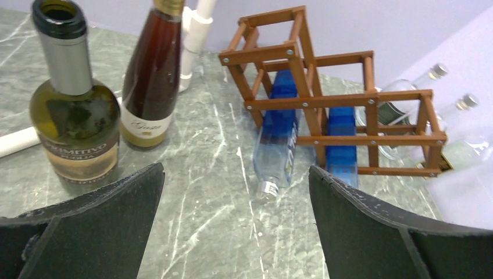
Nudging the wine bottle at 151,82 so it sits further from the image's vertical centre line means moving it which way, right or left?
left
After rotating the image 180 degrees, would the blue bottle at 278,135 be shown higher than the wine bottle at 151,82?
yes
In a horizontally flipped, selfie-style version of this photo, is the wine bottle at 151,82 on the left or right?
right
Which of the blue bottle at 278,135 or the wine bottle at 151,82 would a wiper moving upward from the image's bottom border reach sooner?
the blue bottle
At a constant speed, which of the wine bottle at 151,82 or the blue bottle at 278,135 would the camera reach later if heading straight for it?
the blue bottle
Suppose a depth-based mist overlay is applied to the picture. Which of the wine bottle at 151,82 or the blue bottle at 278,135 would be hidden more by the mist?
the blue bottle
